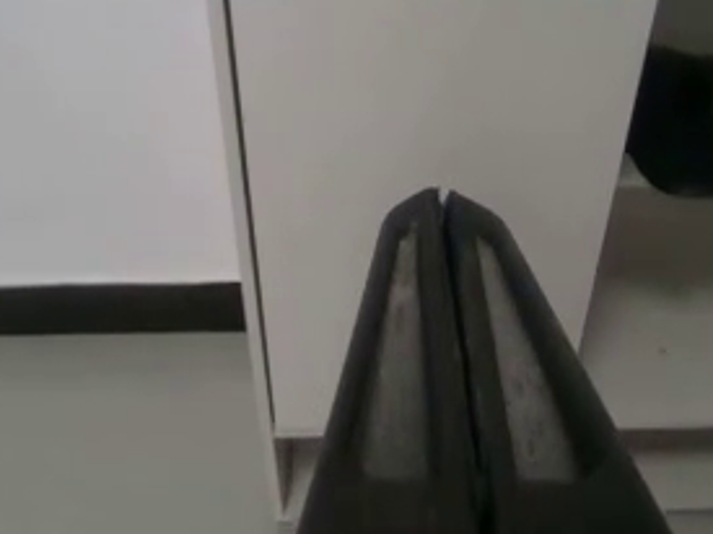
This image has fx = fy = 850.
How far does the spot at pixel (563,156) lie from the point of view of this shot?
Roughly 52.8 cm.

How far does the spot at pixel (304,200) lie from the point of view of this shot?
Roughly 53.4 cm.

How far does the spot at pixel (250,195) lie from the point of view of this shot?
Roughly 52.8 cm.

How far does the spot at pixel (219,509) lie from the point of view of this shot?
Roughly 81.1 cm.

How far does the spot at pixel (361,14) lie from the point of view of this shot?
Roughly 45.7 cm.

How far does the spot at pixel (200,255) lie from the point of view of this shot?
Roughly 91.0 cm.

